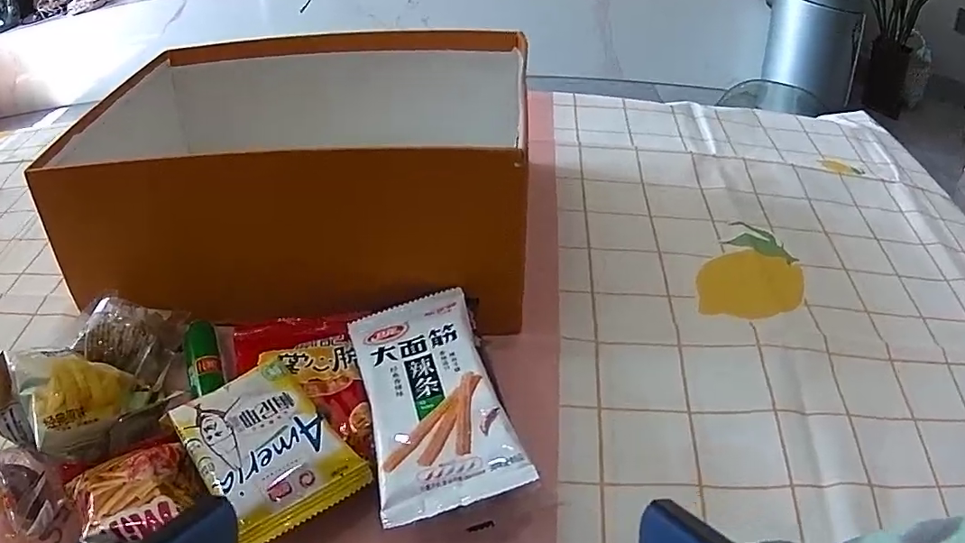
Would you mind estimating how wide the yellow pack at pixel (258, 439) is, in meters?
0.061 meters

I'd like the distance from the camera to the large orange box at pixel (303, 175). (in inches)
12.5 inches

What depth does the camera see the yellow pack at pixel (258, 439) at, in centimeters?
28.8 centimeters

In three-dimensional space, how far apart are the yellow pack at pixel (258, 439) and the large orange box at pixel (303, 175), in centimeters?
12.8 centimeters

